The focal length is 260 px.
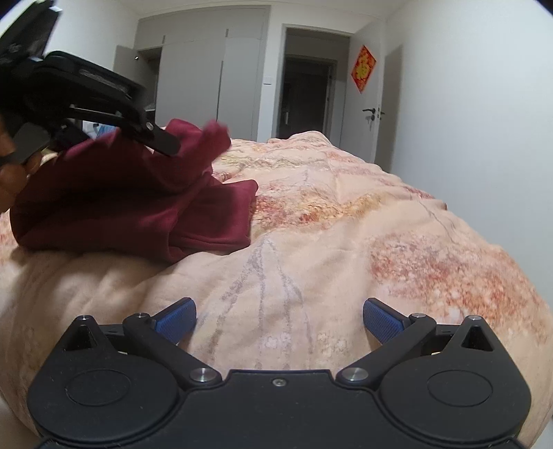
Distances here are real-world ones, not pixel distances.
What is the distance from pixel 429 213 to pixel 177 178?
320 millimetres

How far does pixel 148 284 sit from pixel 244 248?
0.299 feet

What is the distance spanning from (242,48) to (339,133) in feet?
6.940

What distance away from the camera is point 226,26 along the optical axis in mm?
2291

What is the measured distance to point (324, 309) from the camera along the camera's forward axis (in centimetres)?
16.1

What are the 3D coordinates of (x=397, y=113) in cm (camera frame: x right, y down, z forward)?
(119.8, -126.9, 223.6)

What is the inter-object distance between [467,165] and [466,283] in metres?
1.653

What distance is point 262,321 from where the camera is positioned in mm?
151

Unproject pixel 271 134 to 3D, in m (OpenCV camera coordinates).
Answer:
(-0.108, -1.203, 2.864)

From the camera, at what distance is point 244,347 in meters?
0.137

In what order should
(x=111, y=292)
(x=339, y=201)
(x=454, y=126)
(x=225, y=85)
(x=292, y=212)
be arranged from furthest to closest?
(x=225, y=85)
(x=454, y=126)
(x=339, y=201)
(x=292, y=212)
(x=111, y=292)

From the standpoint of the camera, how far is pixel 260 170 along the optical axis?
562mm

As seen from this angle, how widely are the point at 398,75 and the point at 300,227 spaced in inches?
108.44

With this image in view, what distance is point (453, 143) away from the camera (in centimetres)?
145.6

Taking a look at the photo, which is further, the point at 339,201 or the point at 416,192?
the point at 416,192

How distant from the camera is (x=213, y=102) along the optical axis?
267.1 centimetres

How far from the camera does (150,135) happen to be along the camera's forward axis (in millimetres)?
152

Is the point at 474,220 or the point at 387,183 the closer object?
the point at 387,183

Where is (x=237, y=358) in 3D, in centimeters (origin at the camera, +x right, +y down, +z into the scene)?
(-2.3, 6.7, 13.1)

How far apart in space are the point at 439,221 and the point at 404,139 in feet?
7.453

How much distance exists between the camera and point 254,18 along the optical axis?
88.79 inches

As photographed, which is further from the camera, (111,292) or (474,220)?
(474,220)

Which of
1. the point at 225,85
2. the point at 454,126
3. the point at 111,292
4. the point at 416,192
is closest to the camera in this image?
the point at 111,292
